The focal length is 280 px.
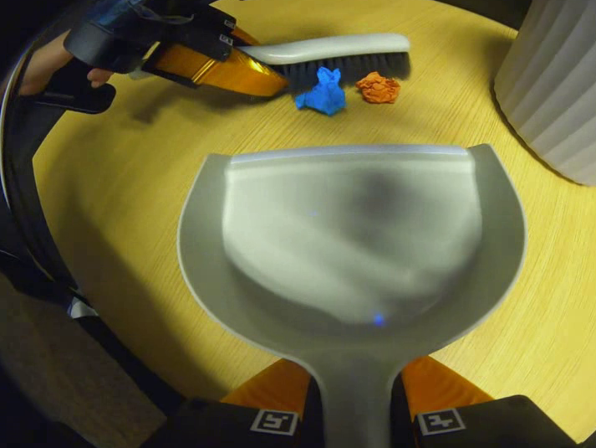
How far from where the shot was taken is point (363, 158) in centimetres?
17.4

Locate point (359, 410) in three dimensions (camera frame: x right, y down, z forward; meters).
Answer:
(0.019, 0.083, 0.078)

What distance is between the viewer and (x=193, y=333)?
0.642 feet

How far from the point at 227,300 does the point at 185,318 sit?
0.277 ft

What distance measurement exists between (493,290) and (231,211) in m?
0.180

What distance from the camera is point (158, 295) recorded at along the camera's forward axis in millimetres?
214

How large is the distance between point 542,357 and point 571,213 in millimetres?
147

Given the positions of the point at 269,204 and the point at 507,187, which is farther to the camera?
the point at 269,204

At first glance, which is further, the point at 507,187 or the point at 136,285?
the point at 136,285

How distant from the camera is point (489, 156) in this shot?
0.140 m

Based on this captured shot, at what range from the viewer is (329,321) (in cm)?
15.5

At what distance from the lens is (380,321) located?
148mm

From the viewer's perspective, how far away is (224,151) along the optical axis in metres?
0.243

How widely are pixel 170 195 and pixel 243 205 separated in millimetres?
101

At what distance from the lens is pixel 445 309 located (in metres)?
0.129

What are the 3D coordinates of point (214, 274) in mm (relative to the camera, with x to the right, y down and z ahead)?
(-54, 35, 161)

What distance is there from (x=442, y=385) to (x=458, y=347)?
0.088 meters

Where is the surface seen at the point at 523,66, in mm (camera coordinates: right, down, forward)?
(169, -151, 119)

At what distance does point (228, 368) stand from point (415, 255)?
6.84 inches

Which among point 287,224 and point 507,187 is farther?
point 287,224

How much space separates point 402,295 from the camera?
15.0 cm
